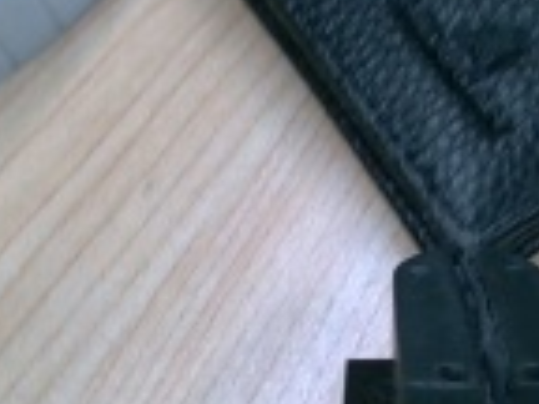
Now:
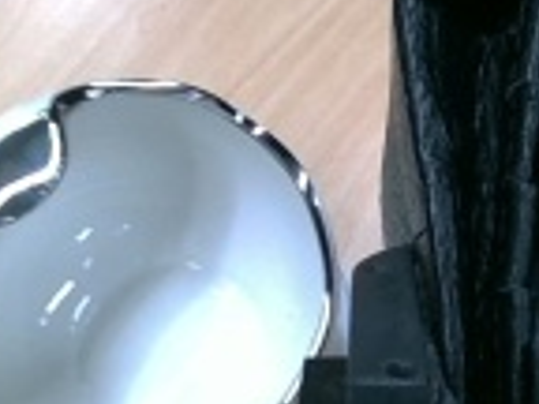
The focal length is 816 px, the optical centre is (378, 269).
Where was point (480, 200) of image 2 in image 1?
moved
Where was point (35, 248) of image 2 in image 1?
out of view
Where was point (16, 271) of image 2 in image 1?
out of view
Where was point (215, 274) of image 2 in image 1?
out of view
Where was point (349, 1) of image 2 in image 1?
out of view
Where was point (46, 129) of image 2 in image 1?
out of view
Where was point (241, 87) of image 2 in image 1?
out of view
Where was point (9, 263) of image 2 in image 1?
out of view
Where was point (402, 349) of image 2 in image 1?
on the gripper
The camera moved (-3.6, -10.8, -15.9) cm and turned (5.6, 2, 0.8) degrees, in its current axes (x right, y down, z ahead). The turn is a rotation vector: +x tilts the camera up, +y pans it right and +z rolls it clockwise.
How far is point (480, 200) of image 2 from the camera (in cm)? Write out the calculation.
In image 1: it moved, so can't triangulate
Depth ≈ 9.7 cm
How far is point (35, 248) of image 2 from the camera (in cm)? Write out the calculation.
In image 1: out of view, so can't triangulate
Depth ≈ 27.5 cm
